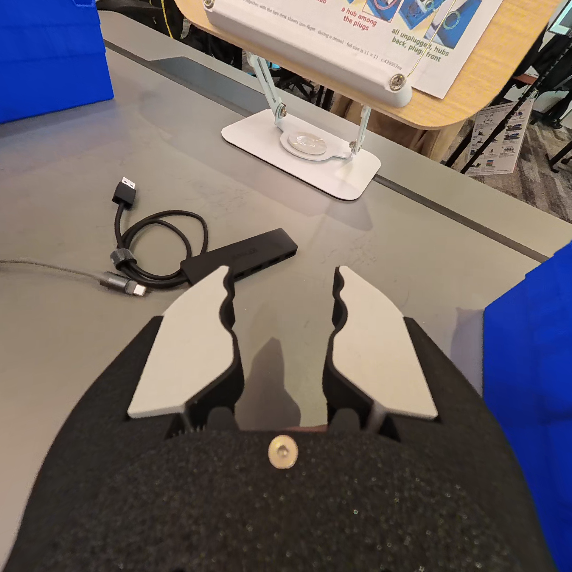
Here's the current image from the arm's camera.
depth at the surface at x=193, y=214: 24.6 cm
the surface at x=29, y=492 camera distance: 11.8 cm
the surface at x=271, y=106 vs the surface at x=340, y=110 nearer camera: the surface at x=271, y=106
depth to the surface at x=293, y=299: 21.6 cm
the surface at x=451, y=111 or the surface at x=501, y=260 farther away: the surface at x=501, y=260
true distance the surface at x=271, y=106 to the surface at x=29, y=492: 46.0 cm
